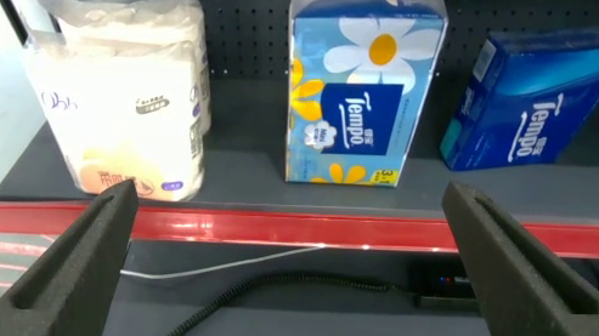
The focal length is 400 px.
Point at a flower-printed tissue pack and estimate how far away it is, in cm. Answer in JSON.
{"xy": [368, 32], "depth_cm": 35.0}
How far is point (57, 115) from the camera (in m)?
0.41
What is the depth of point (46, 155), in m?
0.54
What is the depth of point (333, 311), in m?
0.81
